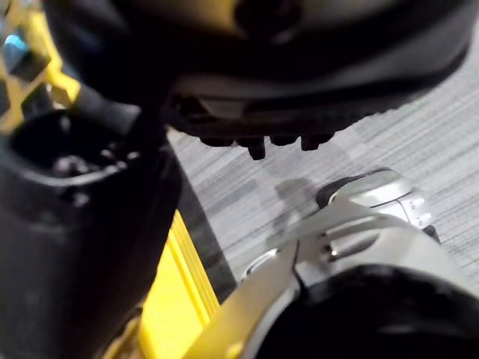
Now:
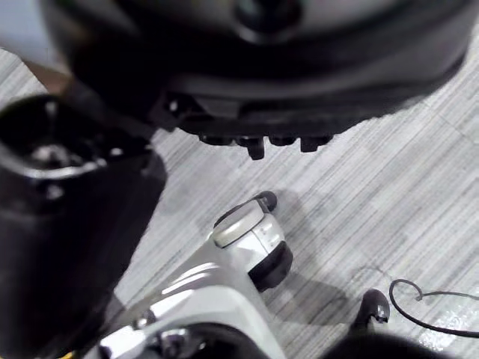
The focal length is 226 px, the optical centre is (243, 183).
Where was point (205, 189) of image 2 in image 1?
[317, 159]
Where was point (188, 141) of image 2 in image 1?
hidden
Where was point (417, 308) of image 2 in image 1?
out of view
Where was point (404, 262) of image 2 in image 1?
out of view
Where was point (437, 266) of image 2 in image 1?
out of view
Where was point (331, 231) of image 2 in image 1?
[465, 241]
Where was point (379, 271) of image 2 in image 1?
out of view
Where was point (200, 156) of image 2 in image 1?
hidden
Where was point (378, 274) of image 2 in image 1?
out of view
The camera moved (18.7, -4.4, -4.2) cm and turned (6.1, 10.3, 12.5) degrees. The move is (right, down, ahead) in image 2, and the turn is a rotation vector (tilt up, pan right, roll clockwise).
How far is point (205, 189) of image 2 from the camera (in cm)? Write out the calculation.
Same point in image 1: (317, 159)
Lens distortion: small
Without the rotation = (317, 159) rotated by (-6.1, -10.3, -12.5) degrees = (270, 173)
Disparity in x = 270 - 205 = 65 px
Pixels from centre = 270 - 243 = 27 px
Depth = (focal length * move right - pixels from centre * move ahead) / disparity = (226 * 18.7 - 27 * (-4.2)) / 65 = (4226.2 - (-113.4)) / 65 = 4339.6 / 65 = 66.8 cm
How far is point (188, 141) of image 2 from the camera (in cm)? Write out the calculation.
Same point in image 1: hidden, so can't triangulate
Depth: about 68.0 cm
